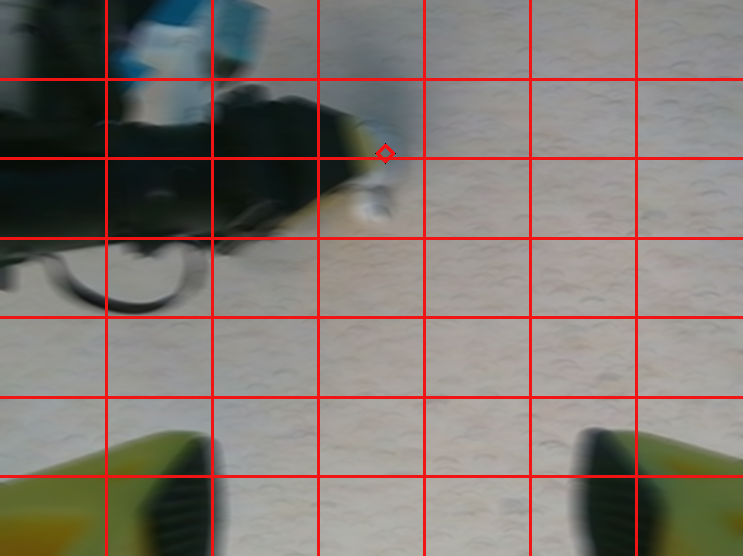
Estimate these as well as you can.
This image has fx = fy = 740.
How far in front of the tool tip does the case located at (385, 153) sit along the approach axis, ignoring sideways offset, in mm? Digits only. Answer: 327
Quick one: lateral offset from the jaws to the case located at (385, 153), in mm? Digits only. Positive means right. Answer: -4
